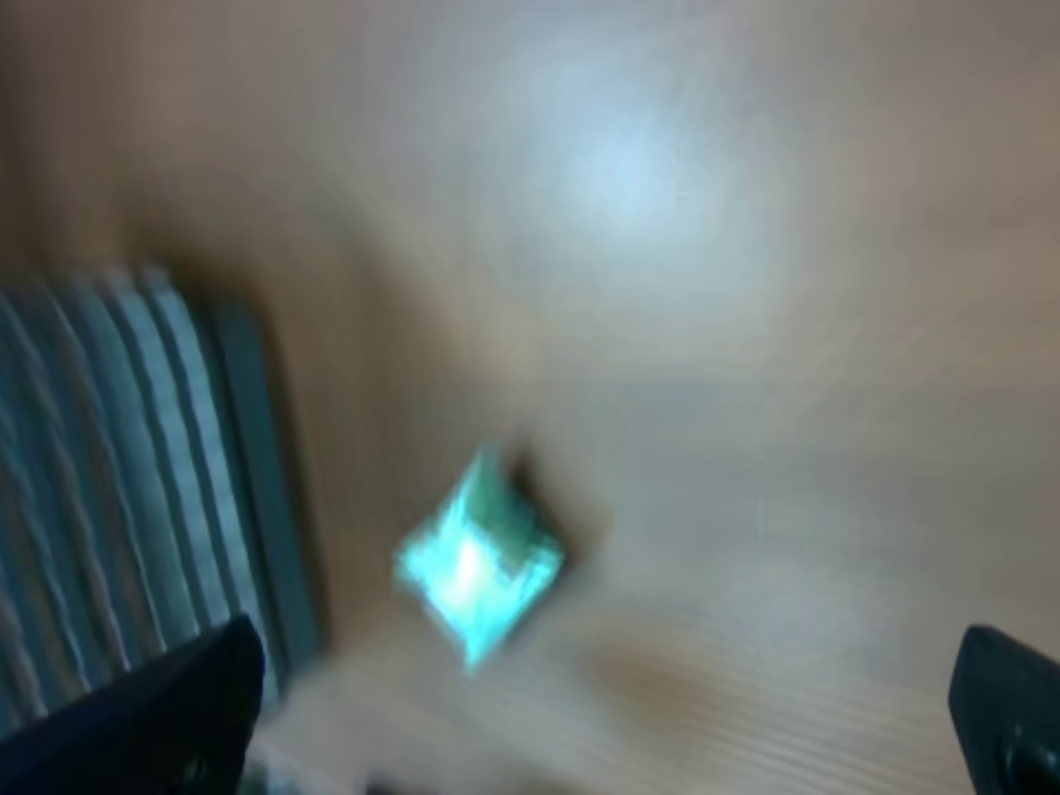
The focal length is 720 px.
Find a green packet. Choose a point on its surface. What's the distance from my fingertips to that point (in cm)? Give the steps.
Where the fingertips would meet: at (606, 657), depth ≈ 9.5 cm
Green packet: at (478, 562), depth ≈ 38.4 cm
Forward = object depth − fingertip depth = 38.4 − 9.5 = 28.9 cm
Right of the fingertips ≈ -6.9 cm
Down from the fingertips ≈ 5.5 cm
Total distance = √(forward² + right² + down²) = √(28.9² + (-6.9)² + 5.5²) = 30.2 cm
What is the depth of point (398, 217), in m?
0.41
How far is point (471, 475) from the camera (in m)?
0.40
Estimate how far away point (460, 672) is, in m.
0.47
